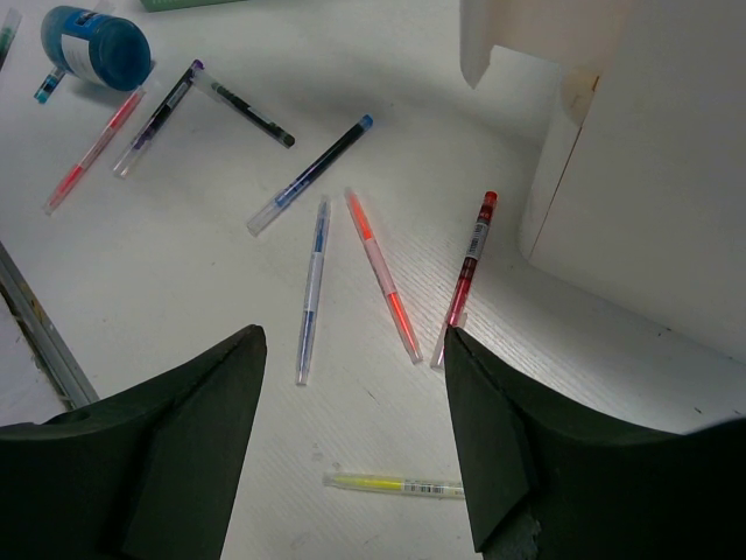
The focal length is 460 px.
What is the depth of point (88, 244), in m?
0.406
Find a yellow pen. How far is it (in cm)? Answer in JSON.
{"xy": [368, 483], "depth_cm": 30.1}
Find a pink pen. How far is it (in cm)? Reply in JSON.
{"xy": [122, 113], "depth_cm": 45.2}
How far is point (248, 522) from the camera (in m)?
0.305
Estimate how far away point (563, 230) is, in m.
0.272
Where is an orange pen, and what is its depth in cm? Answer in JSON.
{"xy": [374, 253], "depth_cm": 35.2}
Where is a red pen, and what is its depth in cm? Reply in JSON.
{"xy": [491, 197], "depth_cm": 35.0}
